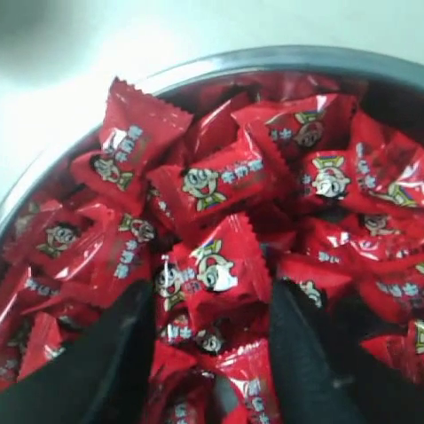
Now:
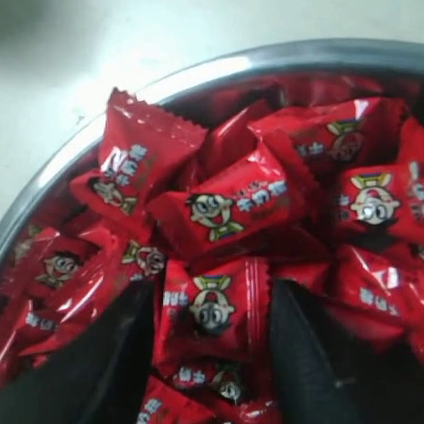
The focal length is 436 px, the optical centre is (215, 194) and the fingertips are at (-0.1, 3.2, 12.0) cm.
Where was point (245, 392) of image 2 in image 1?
[224, 344]
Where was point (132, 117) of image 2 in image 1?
[130, 103]
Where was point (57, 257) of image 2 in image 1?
[57, 228]
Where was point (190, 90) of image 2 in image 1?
[180, 83]
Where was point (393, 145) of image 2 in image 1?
[346, 133]
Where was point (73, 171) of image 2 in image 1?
[74, 152]
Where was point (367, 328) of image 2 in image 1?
[324, 278]
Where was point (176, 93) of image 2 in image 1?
[168, 86]
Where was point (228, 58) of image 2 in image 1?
[214, 58]
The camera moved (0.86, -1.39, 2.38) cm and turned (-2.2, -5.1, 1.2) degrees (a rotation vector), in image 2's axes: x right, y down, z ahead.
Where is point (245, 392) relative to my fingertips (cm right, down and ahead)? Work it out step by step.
Match in image 1: (224, 344)
Lens distortion: small
With the camera's turn undone = (224, 344) rotated by (2.2, 5.1, -1.2) degrees = (266, 326)
Parallax in y = 326 − 392 = -66 px
Pixels from centre = 326 − 194 = 132 px
Depth = (focal length × move down − pixels from centre × move ahead) / parallax = (436 × (-1.39) − 132 × 2.38) / (-66) = (-606.04 − 314.16) / (-66) = -920.2 / (-66) = 13.9 cm
Right of the camera = (x − centre x) × depth / focal length = (245 − 215) × 13.9 / 436 = 1.0 cm
Down from the camera = (y − centre y) × depth / focal length = (392 − 194) × 13.9 / 436 = 6.3 cm
Offset = (right, down, depth) − fingertips = (1.0, 6.3, 13.9) − (-0.1, 3.2, 12.0) = (1.1, 3.1, 1.9) cm
Between the fingers? no
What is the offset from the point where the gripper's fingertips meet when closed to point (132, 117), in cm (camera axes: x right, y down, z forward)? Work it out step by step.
Match in image 1: (130, 103)
Lens distortion: small
With the camera's turn undone = (130, 103) rotated by (2.2, 5.1, -1.2) degrees = (167, 88)
Parallax in x = 167 − 132 = 35 px
Pixels from centre = 167 − 215 = -48 px
Depth = (focal length × move right − pixels from centre × move ahead) / parallax = (436 × 0.86 − (-48) × 2.38) / 35 = (374.96 − (-114.24)) / 35 = 489.2 / 35 = 14.0 cm
Right of the camera = (x − centre x) × depth / focal length = (132 − 215) × 14.0 / 436 = -2.7 cm
Down from the camera = (y − centre y) × depth / focal length = (117 − 194) × 14.0 / 436 = -2.5 cm
Offset = (right, down, depth) − fingertips = (-2.7, -2.5, 14.0) − (-0.1, 3.2, 12.0) = (-2.6, -5.7, 2.0) cm
Between the fingers? no
